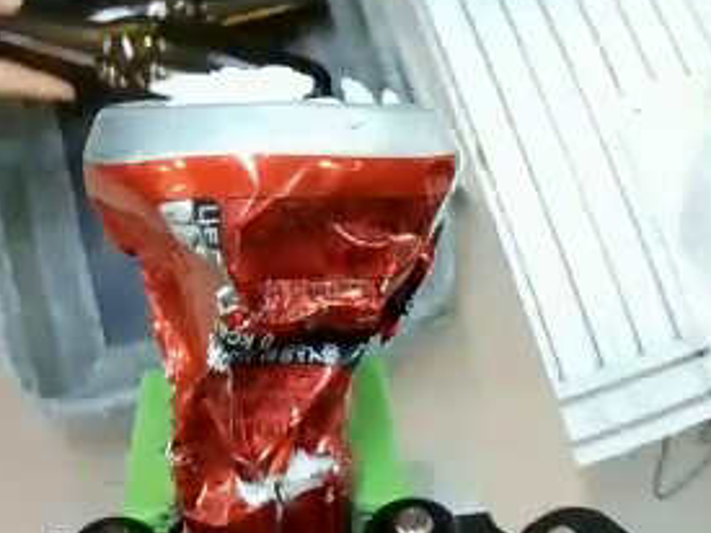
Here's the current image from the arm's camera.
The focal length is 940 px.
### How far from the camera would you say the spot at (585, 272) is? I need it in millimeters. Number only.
661

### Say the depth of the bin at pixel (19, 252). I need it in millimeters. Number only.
491

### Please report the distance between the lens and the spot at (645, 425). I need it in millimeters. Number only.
642

